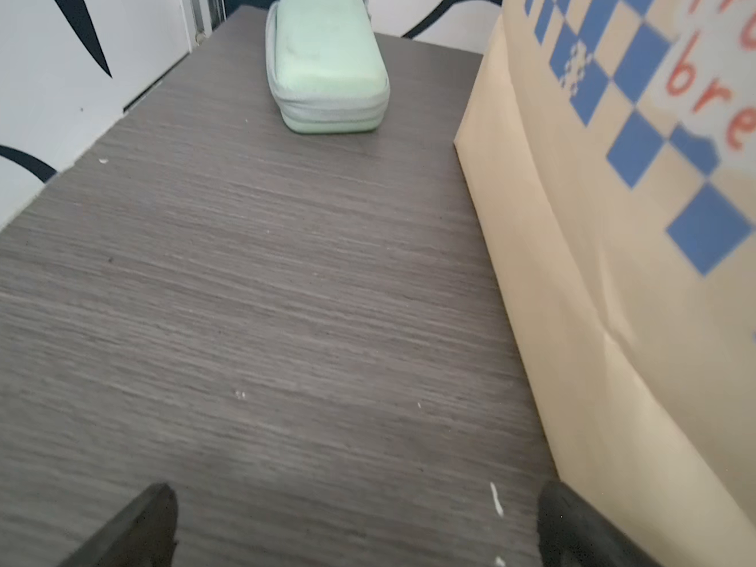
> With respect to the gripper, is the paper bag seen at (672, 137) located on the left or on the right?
I'd say right.
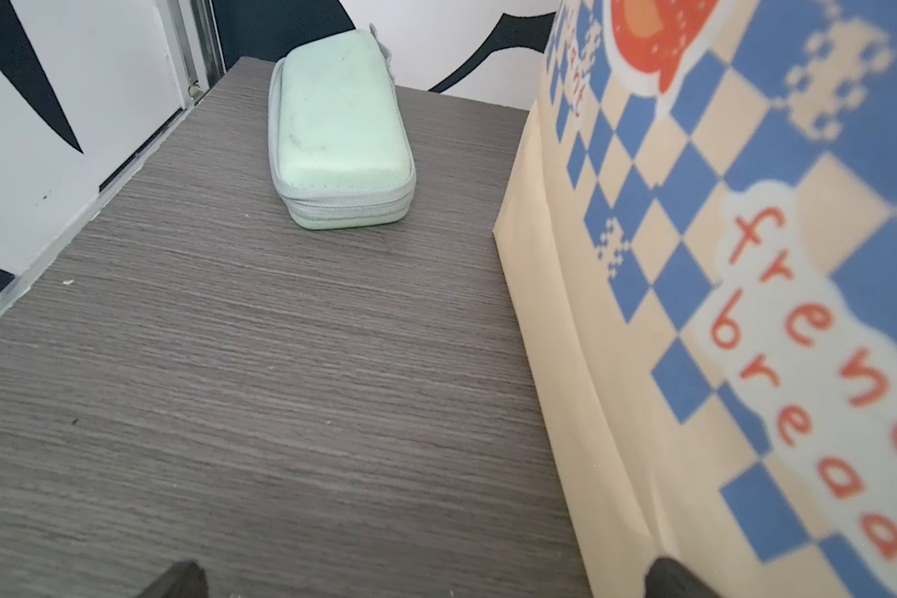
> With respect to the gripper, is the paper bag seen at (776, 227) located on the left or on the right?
I'd say right.
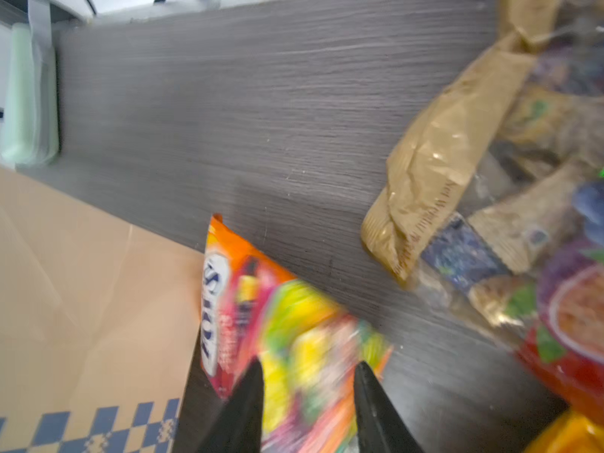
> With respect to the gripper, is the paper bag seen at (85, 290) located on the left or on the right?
I'd say left.
